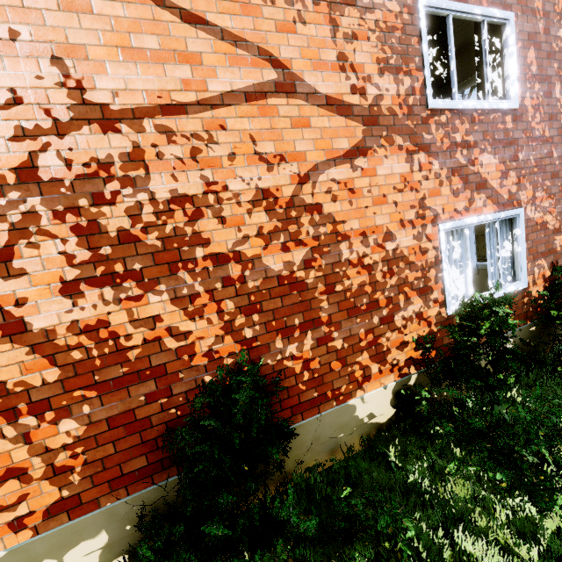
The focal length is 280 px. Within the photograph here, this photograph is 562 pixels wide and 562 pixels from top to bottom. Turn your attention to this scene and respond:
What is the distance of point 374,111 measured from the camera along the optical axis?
3.61m

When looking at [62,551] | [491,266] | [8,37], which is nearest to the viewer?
[8,37]

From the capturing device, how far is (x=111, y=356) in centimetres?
272

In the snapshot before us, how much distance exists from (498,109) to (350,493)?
5.96m

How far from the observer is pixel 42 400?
2543 millimetres

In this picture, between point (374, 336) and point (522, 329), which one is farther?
point (522, 329)

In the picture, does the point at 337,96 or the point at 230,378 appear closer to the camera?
the point at 230,378

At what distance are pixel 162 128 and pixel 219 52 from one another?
40.1 inches

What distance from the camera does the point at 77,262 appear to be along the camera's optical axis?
256 cm

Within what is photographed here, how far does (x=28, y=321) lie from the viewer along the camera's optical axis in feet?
8.09

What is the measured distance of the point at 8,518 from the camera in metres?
2.51

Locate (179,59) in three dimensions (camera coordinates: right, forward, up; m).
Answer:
(-0.99, 2.75, 2.17)

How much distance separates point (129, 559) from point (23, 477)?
1.40 meters

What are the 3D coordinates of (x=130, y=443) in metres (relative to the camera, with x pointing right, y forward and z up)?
(-1.52, 2.83, -1.63)

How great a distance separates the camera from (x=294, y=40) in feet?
10.4

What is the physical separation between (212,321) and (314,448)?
2178 mm

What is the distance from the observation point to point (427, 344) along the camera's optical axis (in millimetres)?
4246

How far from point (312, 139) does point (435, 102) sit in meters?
2.11

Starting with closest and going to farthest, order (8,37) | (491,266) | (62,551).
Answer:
1. (8,37)
2. (62,551)
3. (491,266)

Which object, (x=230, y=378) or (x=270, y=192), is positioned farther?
(x=270, y=192)

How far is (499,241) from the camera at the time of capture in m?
4.70

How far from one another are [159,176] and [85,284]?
1233mm

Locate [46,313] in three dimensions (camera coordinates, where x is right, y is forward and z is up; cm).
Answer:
(-209, 251, -29)
